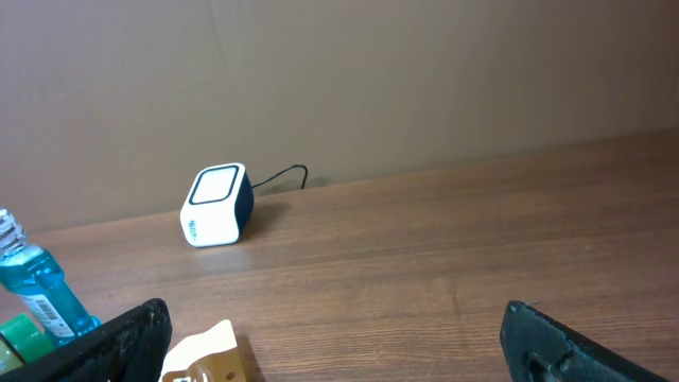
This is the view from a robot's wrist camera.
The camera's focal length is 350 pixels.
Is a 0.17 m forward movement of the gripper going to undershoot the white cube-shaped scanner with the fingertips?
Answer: Yes
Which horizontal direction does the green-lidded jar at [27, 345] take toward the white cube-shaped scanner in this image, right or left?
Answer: Right
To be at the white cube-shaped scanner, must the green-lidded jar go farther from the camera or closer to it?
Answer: Farther
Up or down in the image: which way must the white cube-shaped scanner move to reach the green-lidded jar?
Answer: Down
